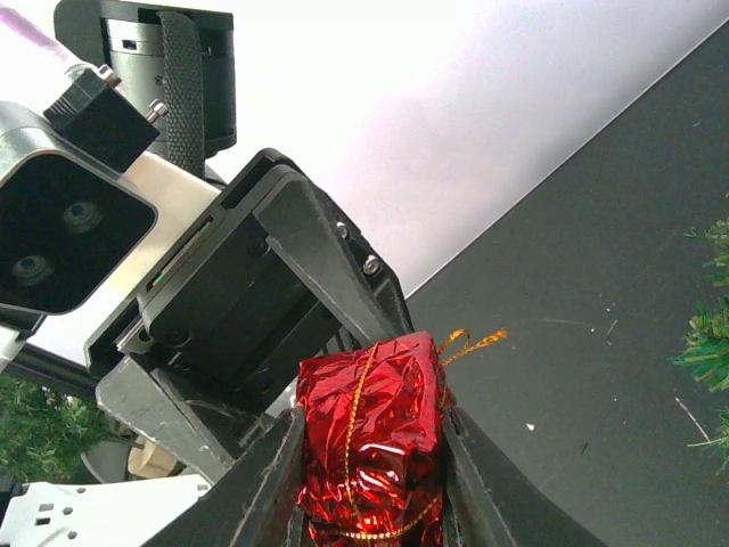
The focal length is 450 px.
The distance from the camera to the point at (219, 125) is 20.4 centimetres.
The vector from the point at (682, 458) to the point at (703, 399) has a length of 5.0 centimetres.
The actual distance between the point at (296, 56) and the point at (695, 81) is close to 46.3 centimetres.
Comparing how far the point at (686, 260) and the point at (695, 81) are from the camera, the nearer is the point at (686, 260).
